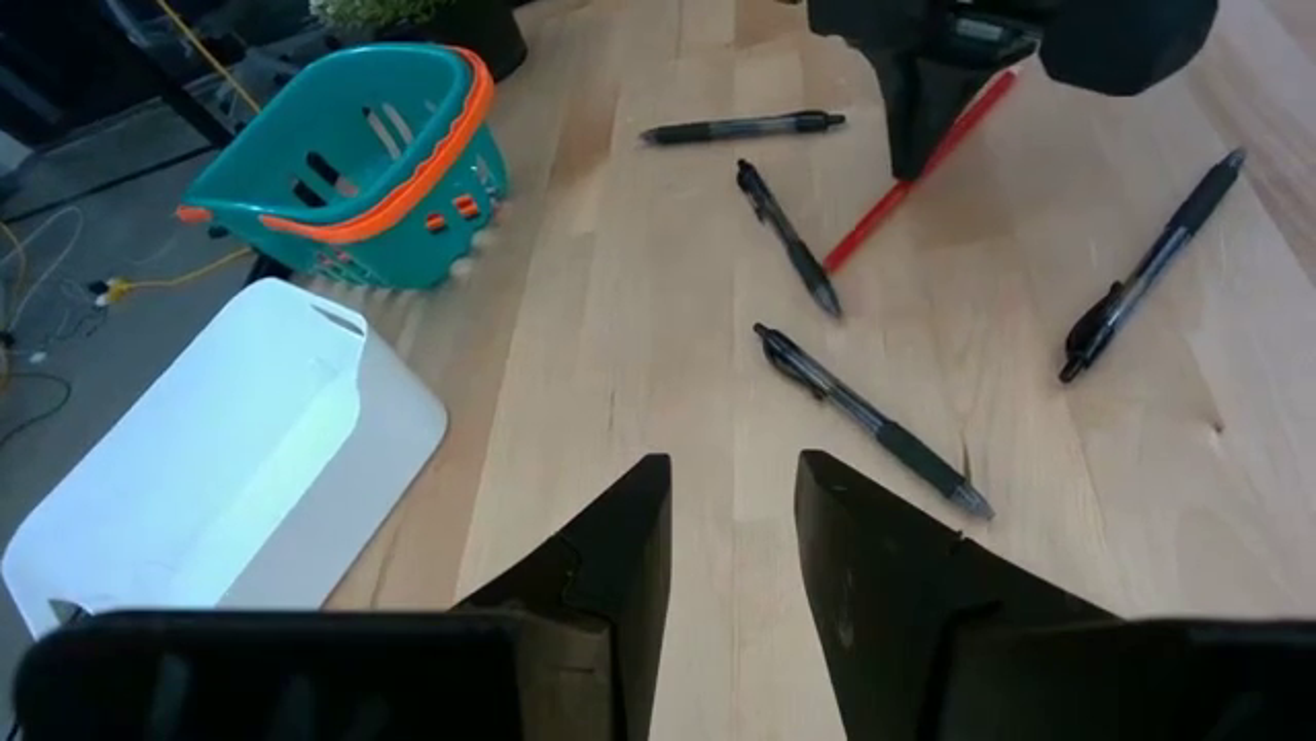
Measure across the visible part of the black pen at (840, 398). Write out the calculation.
True size: about 13.7 cm
Opposite edges: (754, 331), (992, 516)
Size in pixels = sqrt((992 - 754)^2 + (516 - 331)^2) = 301 px
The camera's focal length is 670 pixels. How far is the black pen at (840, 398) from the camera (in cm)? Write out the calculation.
Distance = focal length * true size / size in pixels = 670 * 13.7 / 301 = 30.5 cm
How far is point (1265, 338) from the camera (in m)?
0.253
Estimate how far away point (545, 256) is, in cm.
44.3
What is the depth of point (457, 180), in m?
0.440
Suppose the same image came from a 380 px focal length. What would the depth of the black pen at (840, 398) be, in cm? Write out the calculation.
Distance = focal length * true size / size in pixels = 380 * 13.7 / 301 = 17.3 cm
